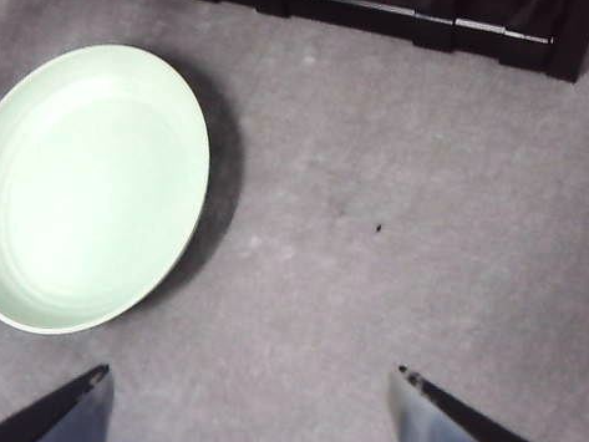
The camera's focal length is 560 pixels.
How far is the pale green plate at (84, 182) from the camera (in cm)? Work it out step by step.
Physical size ≈ 19.8 cm
Edges: (6, 322), (157, 57)
Size in the image = √((157 − 6)² + (322 − 57)²) = 305 px
Depth = focal length × physical size ÷ size in the image = 560 × 19.8 ÷ 305 = 36.4 cm
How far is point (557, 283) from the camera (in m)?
0.28
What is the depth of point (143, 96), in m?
0.39
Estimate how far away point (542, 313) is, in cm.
28.0
